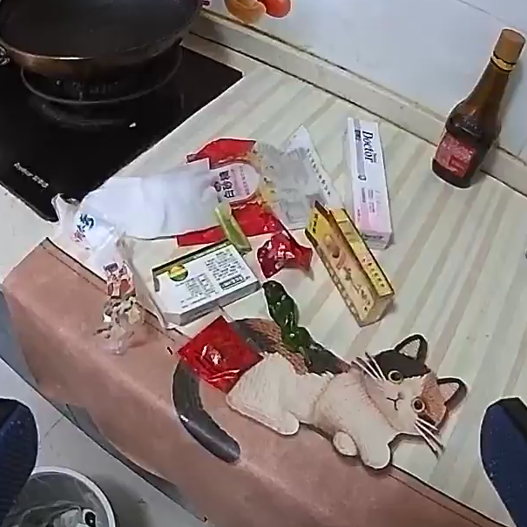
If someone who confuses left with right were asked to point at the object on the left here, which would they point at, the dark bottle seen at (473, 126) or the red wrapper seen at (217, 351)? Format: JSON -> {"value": "the dark bottle"}
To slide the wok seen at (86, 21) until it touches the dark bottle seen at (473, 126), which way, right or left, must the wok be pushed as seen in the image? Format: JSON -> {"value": "right"}
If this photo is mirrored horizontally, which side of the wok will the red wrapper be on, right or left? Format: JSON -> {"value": "left"}
